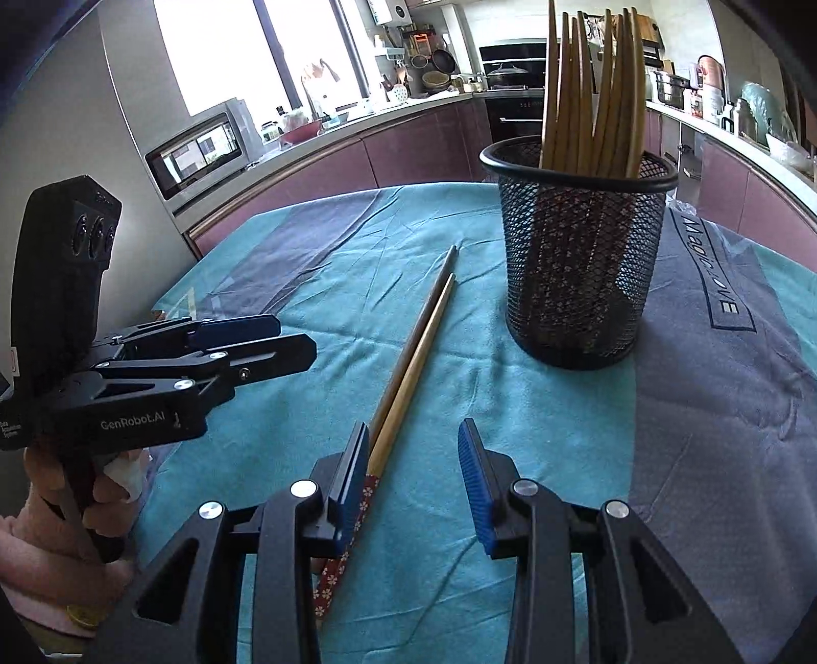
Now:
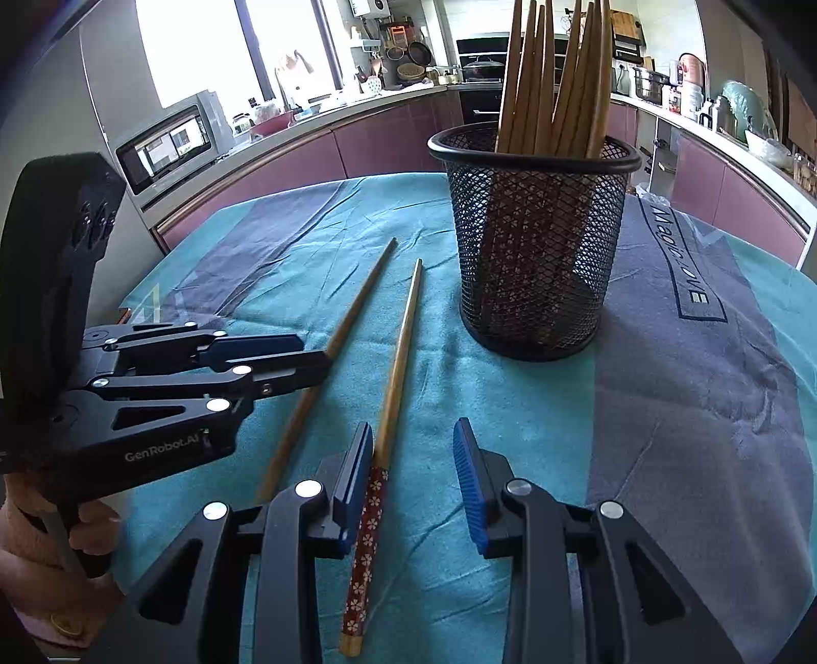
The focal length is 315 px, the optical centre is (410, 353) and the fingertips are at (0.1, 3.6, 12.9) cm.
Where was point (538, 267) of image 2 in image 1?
[586, 279]
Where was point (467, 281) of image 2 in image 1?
[515, 292]
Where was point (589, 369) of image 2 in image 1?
[629, 378]
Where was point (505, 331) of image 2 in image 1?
[553, 341]
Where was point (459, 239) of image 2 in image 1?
[508, 251]
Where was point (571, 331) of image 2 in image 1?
[613, 341]
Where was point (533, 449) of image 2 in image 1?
[579, 455]
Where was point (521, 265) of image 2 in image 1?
[567, 277]
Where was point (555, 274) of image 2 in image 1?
[601, 285]
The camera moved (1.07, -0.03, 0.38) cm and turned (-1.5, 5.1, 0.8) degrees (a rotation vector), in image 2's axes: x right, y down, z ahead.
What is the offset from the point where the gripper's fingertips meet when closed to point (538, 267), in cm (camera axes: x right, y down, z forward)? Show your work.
Same point in image 1: (586, 279)
Lens distortion: too large to triangulate
Depth ≈ 11.0 cm
Right of the camera ≈ 4.9 cm
Down from the camera ≈ -3.3 cm
From the fingertips = (right, down, depth) - fingertips = (4.9, -3.3, 11.0) - (0.1, 3.6, 12.9) = (4.8, -6.9, -1.9) cm
Between the fingers? no
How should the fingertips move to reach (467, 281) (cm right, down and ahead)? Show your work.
Same point in image 1: (515, 292)
Lens distortion: too large to triangulate
Depth ≈ 14.6 cm
Right of the camera = (x - centre x) × depth / focal length = (467 - 410) × 14.6 / 315 = 2.6 cm
Down from the camera = (y - centre y) × depth / focal length = (281 - 353) × 14.6 / 315 = -3.3 cm
From the fingertips = (right, down, depth) - fingertips = (2.6, -3.3, 14.6) - (0.1, 3.6, 12.9) = (2.5, -6.9, 1.7) cm
Between the fingers? no
